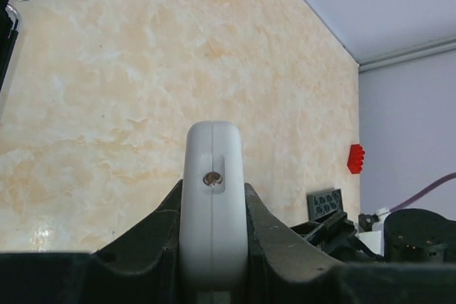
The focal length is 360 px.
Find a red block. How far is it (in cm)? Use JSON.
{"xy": [355, 165], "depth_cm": 82.0}
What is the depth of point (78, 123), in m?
0.34
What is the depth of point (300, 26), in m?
0.72
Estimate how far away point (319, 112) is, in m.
0.74
